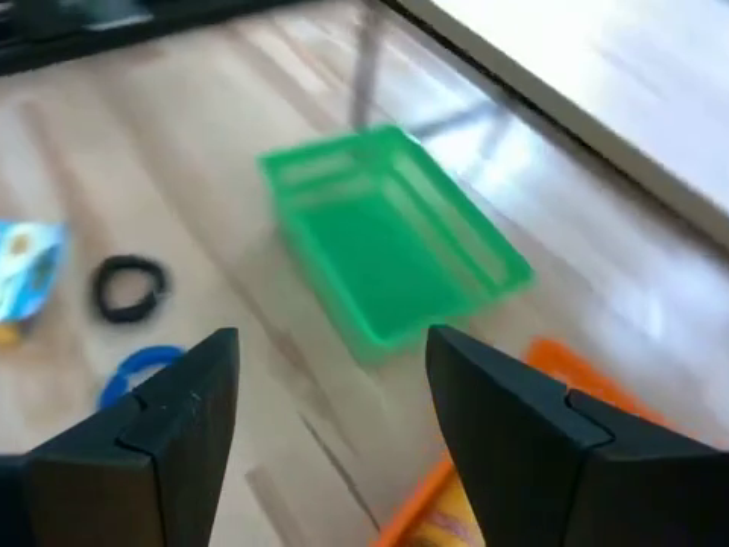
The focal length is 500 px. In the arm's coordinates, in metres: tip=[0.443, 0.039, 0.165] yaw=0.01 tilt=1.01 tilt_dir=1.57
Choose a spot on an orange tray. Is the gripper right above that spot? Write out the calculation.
Orange tray: at (561, 363)
Going straight down, the gripper lands at: (312, 521)
Error right in the image ≈ 0.129 m
Error up in the image ≈ 0.066 m
Image right, in the arm's axes = (cos(yaw), sin(yaw)) = (cos(0.01), sin(0.01)) = (1.000, 0.010)
Image up, in the arm's axes = (-sin(yaw), cos(yaw)) = (-0.010, 1.000)
Move = error right × image right + error up × image up = 0.129 × (1.000, 0.010) + 0.066 × (-0.010, 1.000) = (0.128, 0.067) m
New position = tip + move = (0.443, 0.039) + (0.128, 0.067) = (0.571, 0.106) m
Length of the move = √(0.128² + 0.067²) = 0.144 m
Lined up (within 0.02 m)? 0.144 ≥ 0.02, so no
